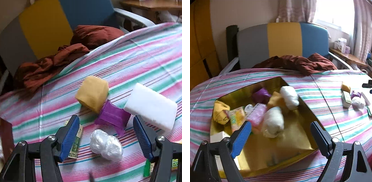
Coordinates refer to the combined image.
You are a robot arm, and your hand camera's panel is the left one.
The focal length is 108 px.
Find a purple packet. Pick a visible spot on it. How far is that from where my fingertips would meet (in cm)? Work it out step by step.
Where the fingertips would meet: pixel (106, 117), depth ≈ 12.9 cm
Purple packet: pixel (112, 117), depth ≈ 18.2 cm
Forward = object depth - fingertip depth = 18.2 - 12.9 = 5.3 cm
Right of the fingertips ≈ 0.9 cm
Down from the fingertips ≈ 1.4 cm
Straight-line distance = √(forward² + right² + down²) = √(5.3² + 0.9² + 1.4²) = 5.6 cm
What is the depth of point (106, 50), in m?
0.35
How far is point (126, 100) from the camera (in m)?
0.23
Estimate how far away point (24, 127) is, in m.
0.24
